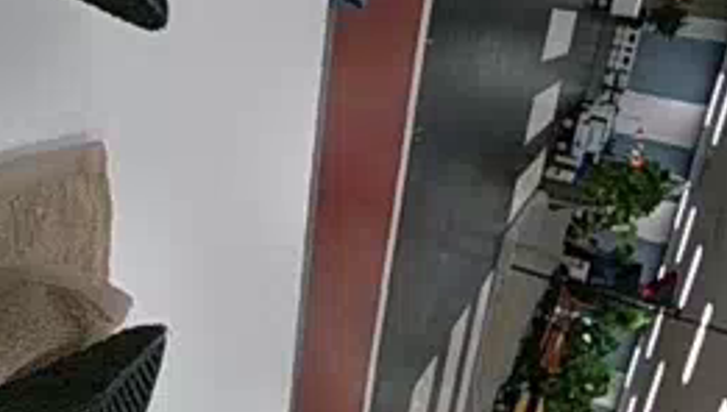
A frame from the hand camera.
**In three-dimensional space, how far apart are pixel (76, 76) and pixel (171, 196), in mm? Just the number.**
100

**In three-dimensional space, how far apart are pixel (399, 93) and pixel (57, 9), in mm? Just the number.**
2706

**In three-dimensional space, how far apart are pixel (399, 154) and pixel (174, 246), in mm? Just the number.**
2792

